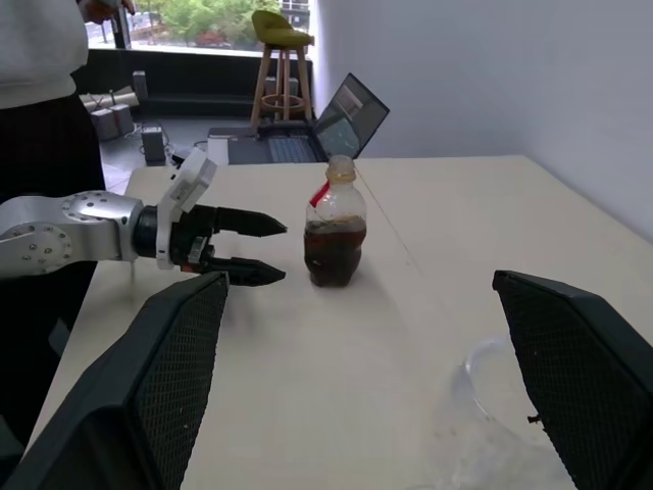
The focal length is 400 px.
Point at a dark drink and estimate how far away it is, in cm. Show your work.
Pixel: (332, 242)
Opposite edges: (305, 251), (360, 251)
Apparent size = 360 - 305 = 55 px
Actual size ~ 6.1 cm
Distance = focal length * actual size / apparent size = 400 * 6.1 / 55 = 44.4 cm
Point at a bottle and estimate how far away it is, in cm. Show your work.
Pixel: (337, 211)
Opposite edges: (335, 156), (335, 286)
Apparent size = 286 - 156 = 130 px
Actual size ~ 14.4 cm
Distance = focal length * actual size / apparent size = 400 * 14.4 / 130 = 44.3 cm
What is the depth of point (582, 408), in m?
0.070
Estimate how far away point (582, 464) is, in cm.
7.0
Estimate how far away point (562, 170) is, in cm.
74.5
